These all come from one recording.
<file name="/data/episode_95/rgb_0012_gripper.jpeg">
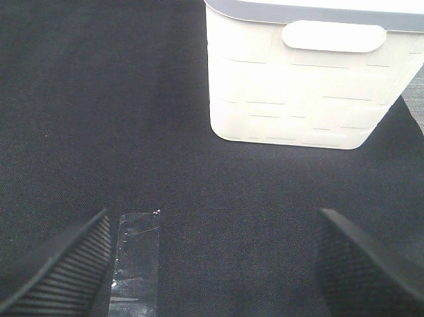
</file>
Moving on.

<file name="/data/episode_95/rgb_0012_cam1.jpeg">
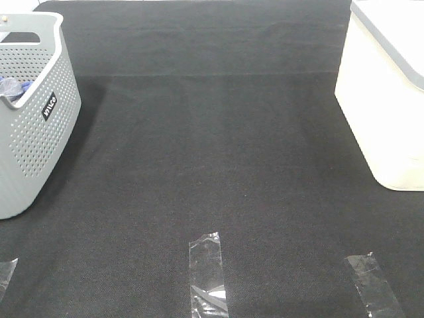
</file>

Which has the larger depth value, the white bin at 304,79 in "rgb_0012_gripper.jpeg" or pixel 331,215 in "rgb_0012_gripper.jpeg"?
It's the white bin at 304,79 in "rgb_0012_gripper.jpeg".

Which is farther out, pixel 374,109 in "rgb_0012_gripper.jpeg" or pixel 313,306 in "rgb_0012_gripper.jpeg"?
Pixel 374,109 in "rgb_0012_gripper.jpeg" is further.

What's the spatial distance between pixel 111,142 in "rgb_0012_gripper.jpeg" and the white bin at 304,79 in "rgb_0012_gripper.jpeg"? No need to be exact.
approx 25 cm

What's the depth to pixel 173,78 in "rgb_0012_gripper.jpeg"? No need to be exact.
52 cm from the camera.

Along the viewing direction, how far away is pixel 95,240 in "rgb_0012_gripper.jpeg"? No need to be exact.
It's 10 cm away.

